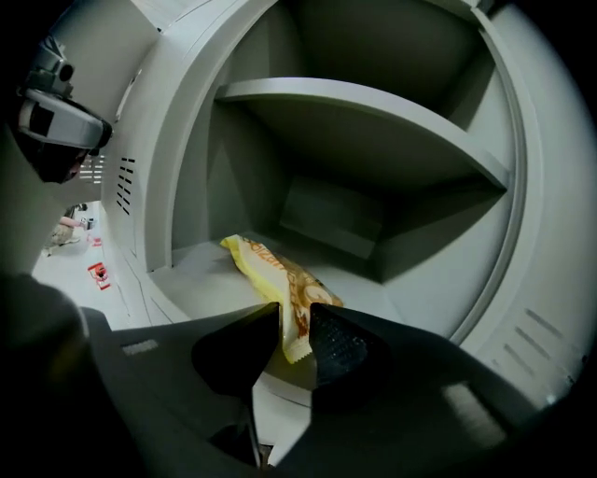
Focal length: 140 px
Operator: Going by depth from the camera, is point (290,194) the nearer one relative to the yellow snack bag? Yes or no? Answer "skip" if you can't see it.
Robot: No
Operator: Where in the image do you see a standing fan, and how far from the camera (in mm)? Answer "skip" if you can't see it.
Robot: skip
Operator: Find a shelf and give the pixel. Answer "skip" if you can't see it.
Robot: (373,132)
Operator: Give the 3D distance separating point (299,327) and point (356,215). Answer in mm. A rough figure will do. Just the number.
Robot: 383
Operator: How distant is point (337,215) from point (317,203) (mm)? A rough figure will do. Just the number.
Robot: 73
